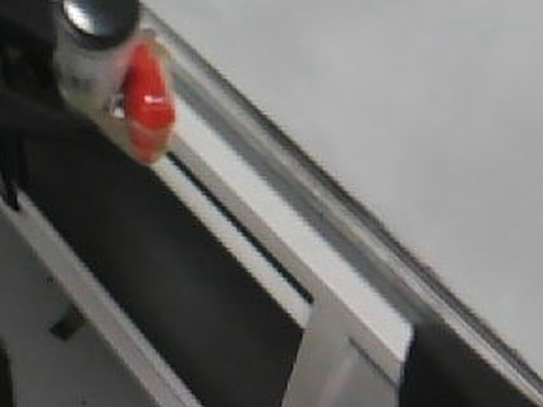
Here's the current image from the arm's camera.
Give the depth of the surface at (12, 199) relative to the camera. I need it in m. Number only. 0.733
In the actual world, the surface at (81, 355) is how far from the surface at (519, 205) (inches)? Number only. 39.2
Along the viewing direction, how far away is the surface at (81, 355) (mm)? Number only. 1171
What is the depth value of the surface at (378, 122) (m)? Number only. 0.272
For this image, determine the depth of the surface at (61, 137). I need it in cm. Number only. 23.4
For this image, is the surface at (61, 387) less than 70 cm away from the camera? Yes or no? no
